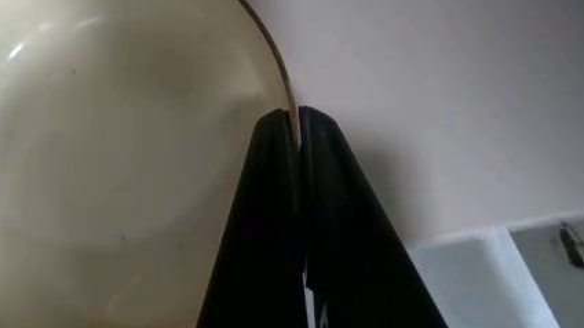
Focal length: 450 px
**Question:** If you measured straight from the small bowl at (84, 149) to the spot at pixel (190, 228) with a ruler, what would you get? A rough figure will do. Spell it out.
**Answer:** five centimetres

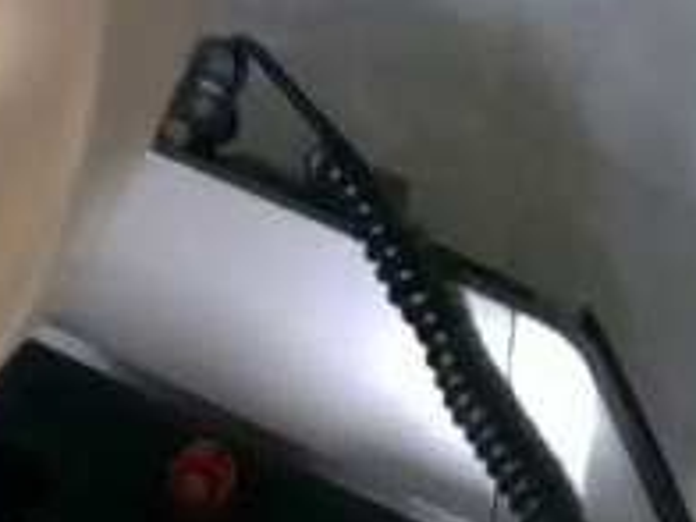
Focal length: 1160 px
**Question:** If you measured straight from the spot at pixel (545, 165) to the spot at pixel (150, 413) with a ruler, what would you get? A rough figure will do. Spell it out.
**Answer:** twenty-nine centimetres

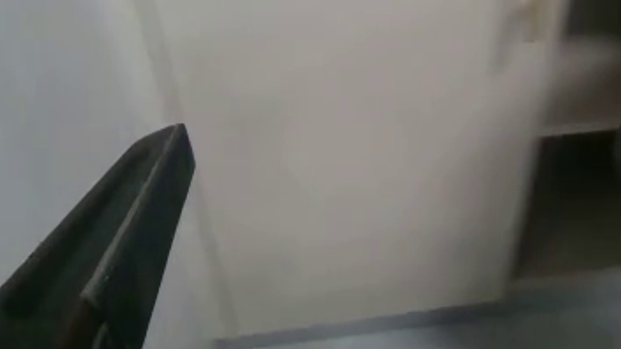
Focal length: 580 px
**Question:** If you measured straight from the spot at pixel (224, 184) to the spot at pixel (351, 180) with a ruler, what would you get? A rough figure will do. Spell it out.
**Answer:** fourteen centimetres

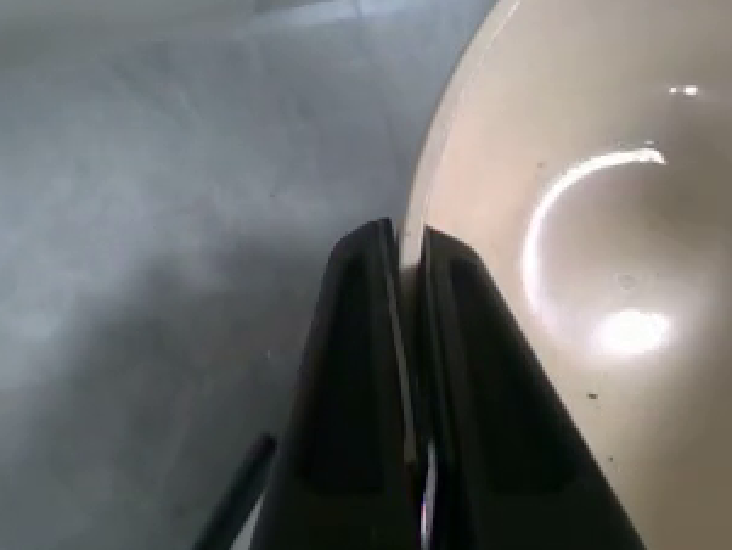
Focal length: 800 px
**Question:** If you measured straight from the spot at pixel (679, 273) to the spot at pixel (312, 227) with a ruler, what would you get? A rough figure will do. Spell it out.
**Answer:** fifty-two centimetres

